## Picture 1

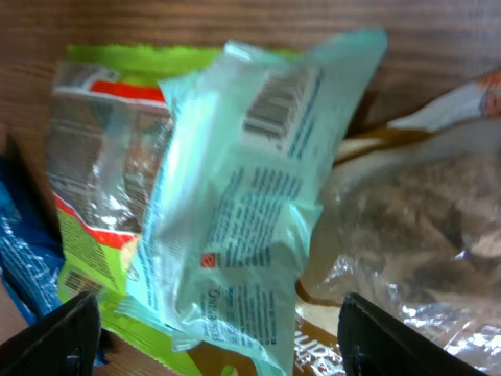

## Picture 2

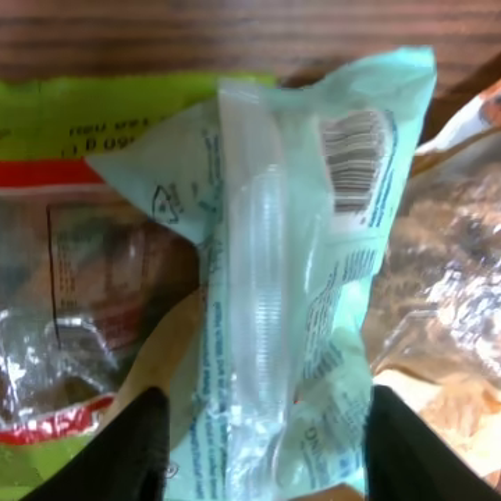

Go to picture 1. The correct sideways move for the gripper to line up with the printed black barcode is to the left.
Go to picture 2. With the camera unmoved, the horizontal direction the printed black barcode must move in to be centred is left.
